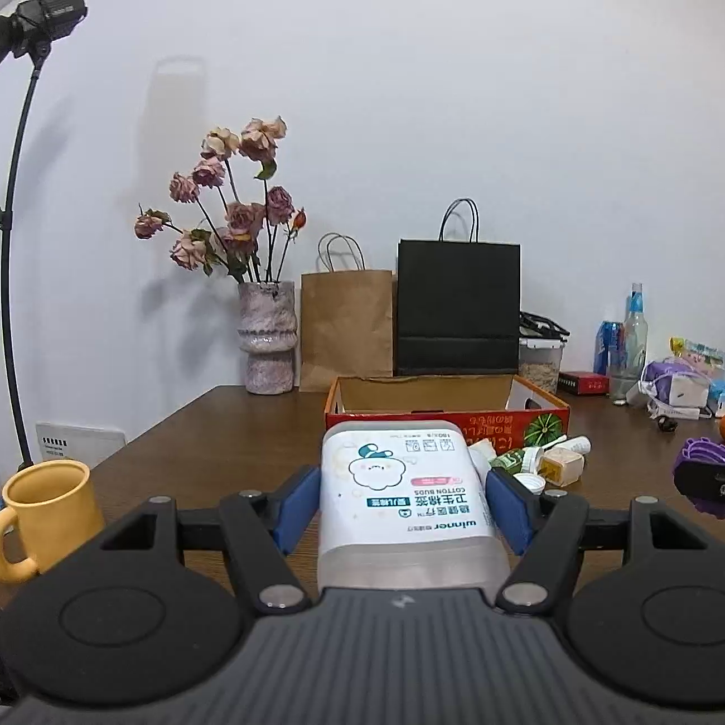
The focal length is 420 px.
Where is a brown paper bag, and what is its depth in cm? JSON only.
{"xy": [346, 308], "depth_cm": 87.9}
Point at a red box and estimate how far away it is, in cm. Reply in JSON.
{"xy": [449, 394], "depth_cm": 74.9}
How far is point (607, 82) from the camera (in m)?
0.823
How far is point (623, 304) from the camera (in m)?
0.946
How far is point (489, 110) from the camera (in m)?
0.845
